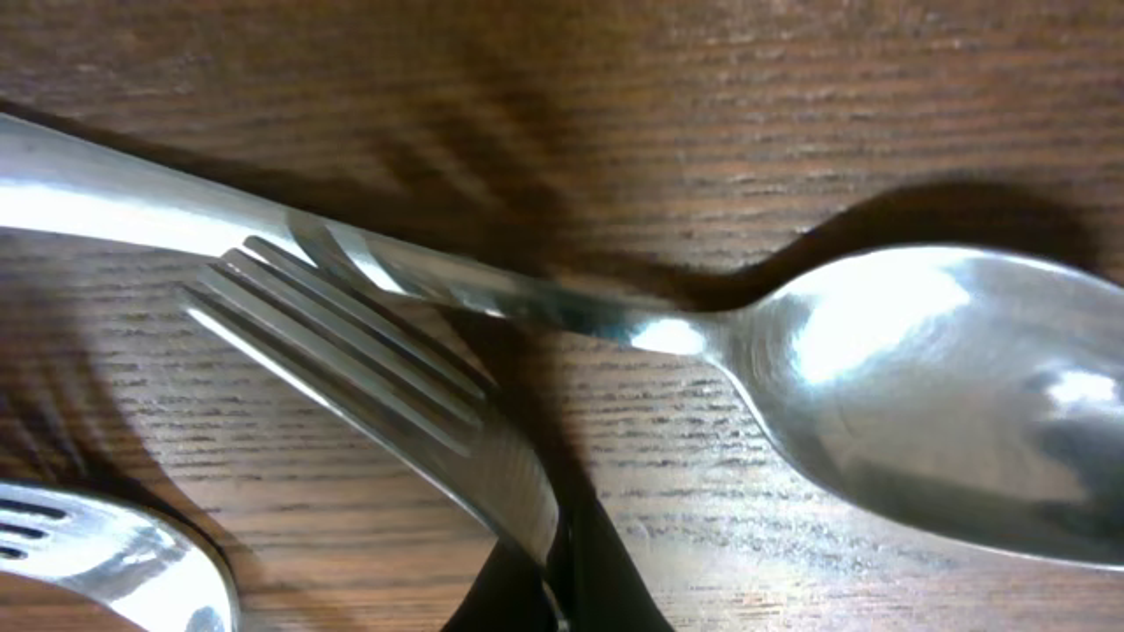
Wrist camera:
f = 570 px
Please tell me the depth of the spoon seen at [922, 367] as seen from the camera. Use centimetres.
It's 7.8 cm away.
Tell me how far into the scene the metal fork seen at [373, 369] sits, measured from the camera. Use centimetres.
Estimated at 7.9 cm.
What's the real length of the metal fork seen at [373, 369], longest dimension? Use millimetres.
Best guess, 61 mm.
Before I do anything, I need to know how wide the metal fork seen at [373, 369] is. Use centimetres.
Approximately 1.6 cm.
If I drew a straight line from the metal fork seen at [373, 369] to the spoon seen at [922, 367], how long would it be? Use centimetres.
They're about 7.6 cm apart.
